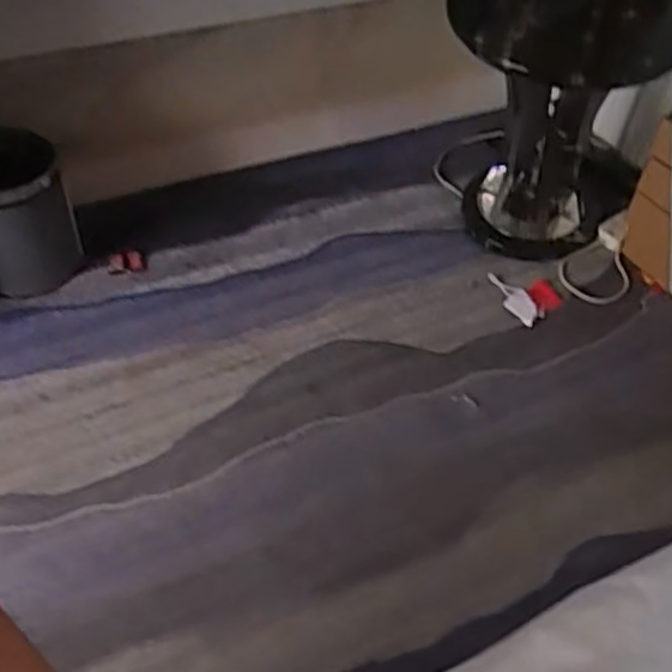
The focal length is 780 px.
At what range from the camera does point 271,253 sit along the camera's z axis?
5.731ft

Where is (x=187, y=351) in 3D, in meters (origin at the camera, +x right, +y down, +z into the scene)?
(-0.297, 0.034, 1.587)

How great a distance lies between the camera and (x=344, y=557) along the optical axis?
1250mm

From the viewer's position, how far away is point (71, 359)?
1.57m

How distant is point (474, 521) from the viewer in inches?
51.08

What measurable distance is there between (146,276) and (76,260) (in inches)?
5.80

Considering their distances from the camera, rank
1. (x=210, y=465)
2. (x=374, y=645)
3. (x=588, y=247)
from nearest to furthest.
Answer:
(x=374, y=645) < (x=210, y=465) < (x=588, y=247)

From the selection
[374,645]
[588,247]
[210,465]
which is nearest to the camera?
[374,645]

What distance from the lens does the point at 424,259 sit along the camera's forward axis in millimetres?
1749

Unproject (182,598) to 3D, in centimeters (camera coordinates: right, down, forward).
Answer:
(-23.6, 40.6, 119.9)

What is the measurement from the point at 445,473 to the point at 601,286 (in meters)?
0.63

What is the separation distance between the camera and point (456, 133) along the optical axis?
2093mm

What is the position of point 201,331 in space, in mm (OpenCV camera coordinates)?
(-275, -7, 1624)

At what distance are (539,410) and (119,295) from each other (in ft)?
2.99

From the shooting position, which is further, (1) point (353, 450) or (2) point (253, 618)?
(1) point (353, 450)

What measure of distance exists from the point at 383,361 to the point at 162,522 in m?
0.53

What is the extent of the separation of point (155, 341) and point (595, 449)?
0.89 metres

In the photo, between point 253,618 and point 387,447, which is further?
point 387,447

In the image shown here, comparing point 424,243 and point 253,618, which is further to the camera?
point 424,243

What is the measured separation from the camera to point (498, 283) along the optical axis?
168.1 cm

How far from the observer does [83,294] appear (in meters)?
1.69

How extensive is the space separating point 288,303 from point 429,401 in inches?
15.44

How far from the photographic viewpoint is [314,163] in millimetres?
2007
